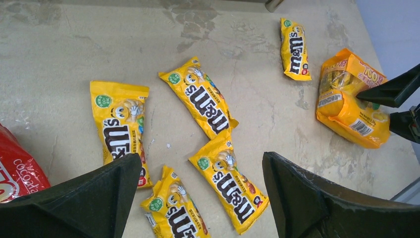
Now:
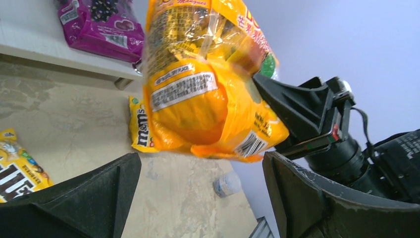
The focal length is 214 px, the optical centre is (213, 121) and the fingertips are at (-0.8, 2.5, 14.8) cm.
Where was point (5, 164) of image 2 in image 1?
[197, 86]
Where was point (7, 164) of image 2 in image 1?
[198, 86]
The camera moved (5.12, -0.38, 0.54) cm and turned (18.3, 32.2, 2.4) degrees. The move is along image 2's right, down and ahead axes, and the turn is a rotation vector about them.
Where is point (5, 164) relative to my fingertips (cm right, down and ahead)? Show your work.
Same point in image 1: (197, 86)
Lens distortion: too large to triangulate
Depth by eye ≈ 22.9 cm
Right of the camera ≈ -22.6 cm
Down from the camera ≈ 4.7 cm
From the fingertips = (right, down, depth) − fingertips = (-22.6, 4.7, 22.9) − (-0.8, 2.5, 14.8) = (-21.8, 2.2, 8.1) cm
Would the fingertips close on that exact spot? no
